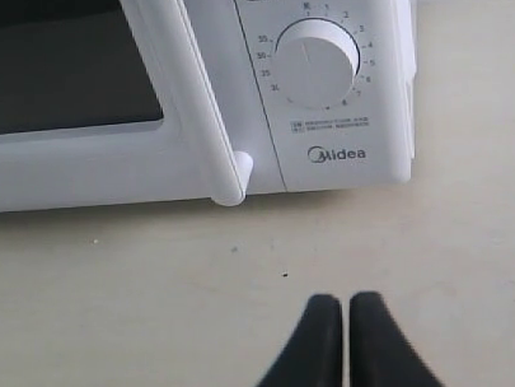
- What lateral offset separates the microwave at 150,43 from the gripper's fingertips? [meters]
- That's 0.102 m left.
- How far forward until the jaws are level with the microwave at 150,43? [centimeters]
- I'd say 23.2 cm.
